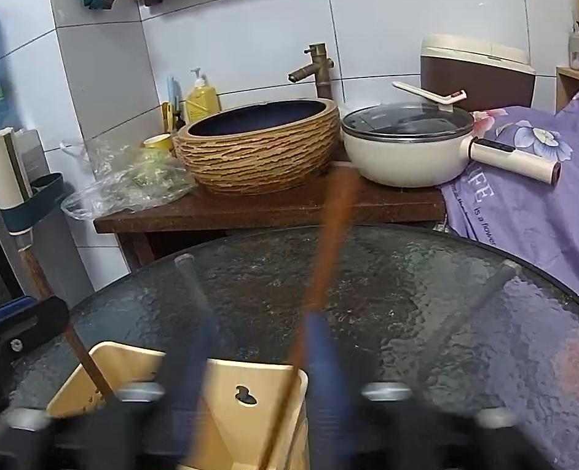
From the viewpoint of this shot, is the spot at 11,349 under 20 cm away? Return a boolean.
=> true
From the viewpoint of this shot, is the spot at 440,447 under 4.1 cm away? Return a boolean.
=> false
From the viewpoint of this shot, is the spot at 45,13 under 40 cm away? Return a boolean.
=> false
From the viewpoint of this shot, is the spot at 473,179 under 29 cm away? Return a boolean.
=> false
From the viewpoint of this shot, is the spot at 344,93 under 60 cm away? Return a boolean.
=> false
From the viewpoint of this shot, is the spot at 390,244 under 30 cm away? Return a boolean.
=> false
